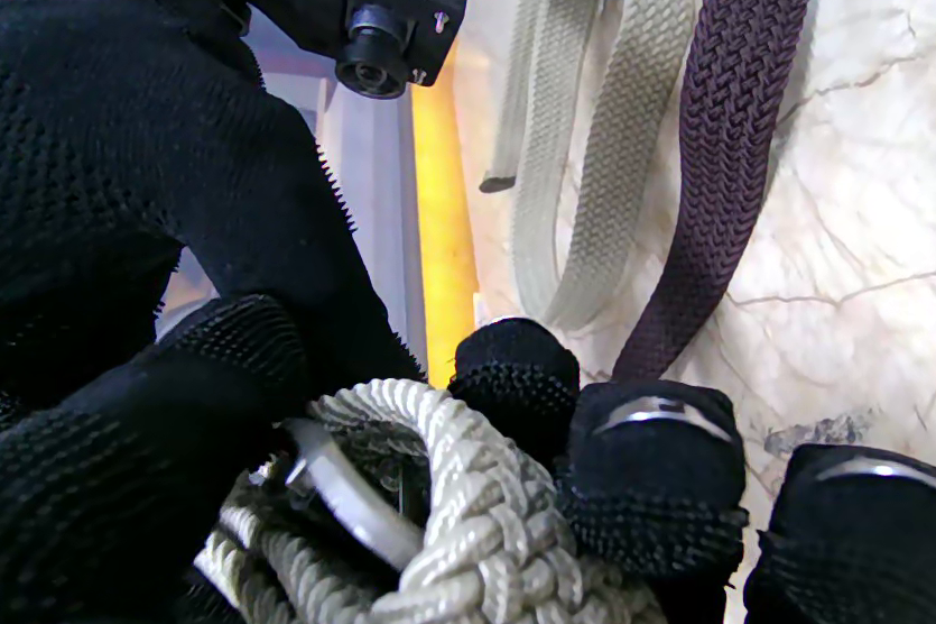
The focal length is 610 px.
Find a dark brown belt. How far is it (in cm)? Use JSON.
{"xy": [754, 0], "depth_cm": 18.5}
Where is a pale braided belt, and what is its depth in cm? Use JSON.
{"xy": [565, 294], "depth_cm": 32.3}
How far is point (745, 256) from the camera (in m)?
0.22
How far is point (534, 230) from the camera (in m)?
0.41
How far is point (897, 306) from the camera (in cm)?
16.2
